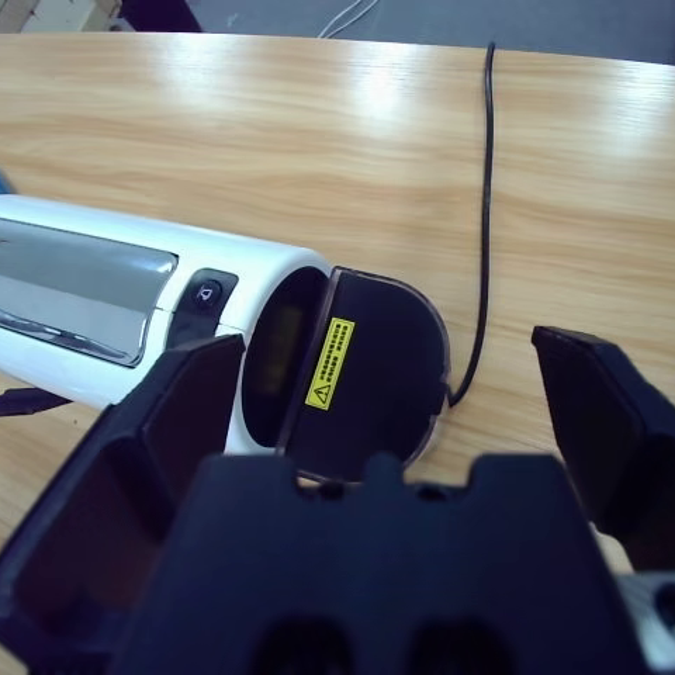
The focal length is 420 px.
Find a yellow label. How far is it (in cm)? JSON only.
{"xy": [321, 393], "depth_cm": 20.3}
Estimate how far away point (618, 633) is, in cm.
4.0
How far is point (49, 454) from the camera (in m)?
0.424
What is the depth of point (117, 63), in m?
0.516
